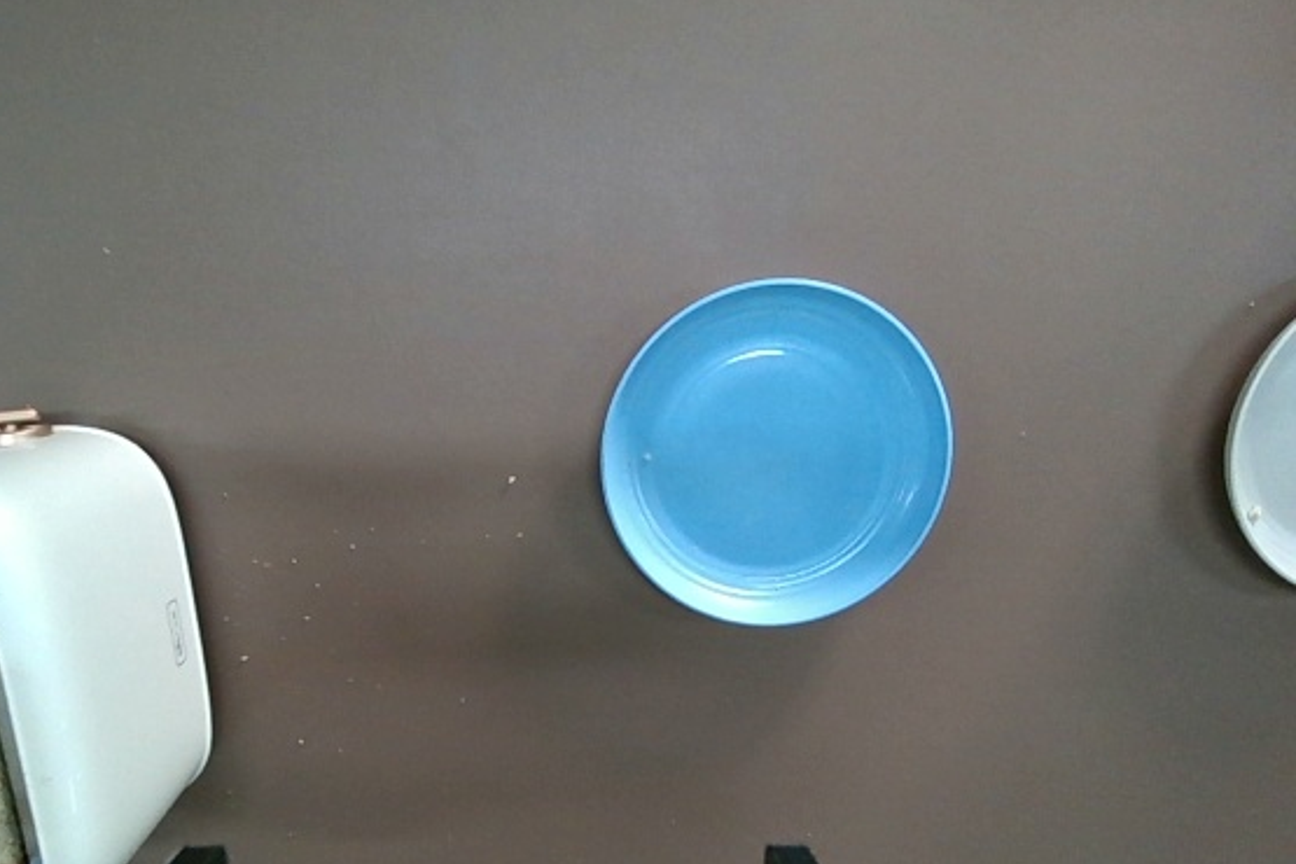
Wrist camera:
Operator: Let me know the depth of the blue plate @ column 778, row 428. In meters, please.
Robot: Close to 0.520 m.
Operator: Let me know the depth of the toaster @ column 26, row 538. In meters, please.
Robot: Close to 0.384 m.
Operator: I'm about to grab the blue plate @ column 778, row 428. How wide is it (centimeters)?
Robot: About 19.6 cm across.
